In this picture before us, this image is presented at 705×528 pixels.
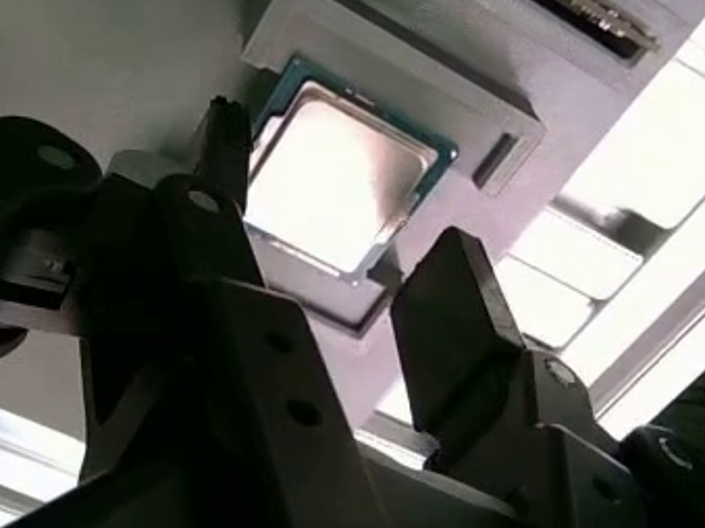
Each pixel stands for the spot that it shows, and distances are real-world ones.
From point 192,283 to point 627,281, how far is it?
0.14 metres

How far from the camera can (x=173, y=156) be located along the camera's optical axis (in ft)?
0.56

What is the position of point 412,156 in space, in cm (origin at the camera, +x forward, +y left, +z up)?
(16.1, -1.1, 2.1)

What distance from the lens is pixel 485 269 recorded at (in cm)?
14.8

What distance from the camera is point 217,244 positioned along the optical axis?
10.8cm

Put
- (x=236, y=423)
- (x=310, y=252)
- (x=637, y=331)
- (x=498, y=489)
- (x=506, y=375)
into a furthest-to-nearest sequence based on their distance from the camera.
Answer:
(x=637, y=331), (x=310, y=252), (x=506, y=375), (x=498, y=489), (x=236, y=423)

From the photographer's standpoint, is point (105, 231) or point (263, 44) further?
point (263, 44)

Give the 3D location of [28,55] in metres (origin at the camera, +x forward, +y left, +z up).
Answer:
(0.158, 0.064, 0.042)

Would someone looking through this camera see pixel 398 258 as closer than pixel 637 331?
Yes

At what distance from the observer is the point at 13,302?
0.10 meters

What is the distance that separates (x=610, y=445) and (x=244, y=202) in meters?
0.06

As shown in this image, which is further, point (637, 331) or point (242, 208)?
point (637, 331)

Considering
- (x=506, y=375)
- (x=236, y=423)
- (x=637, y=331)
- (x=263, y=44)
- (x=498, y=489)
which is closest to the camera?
(x=236, y=423)

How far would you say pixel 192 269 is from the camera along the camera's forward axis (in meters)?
0.10

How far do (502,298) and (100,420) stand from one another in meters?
0.07

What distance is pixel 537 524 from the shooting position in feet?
0.30

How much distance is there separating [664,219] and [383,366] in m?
0.07

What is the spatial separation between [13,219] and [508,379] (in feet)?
0.24

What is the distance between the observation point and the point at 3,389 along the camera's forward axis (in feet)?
0.67

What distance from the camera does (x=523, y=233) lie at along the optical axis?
0.642 feet

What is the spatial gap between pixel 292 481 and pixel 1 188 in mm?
53

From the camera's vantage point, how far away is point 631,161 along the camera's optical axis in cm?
18.8

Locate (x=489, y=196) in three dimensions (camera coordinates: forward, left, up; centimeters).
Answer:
(16.9, -2.7, 1.4)
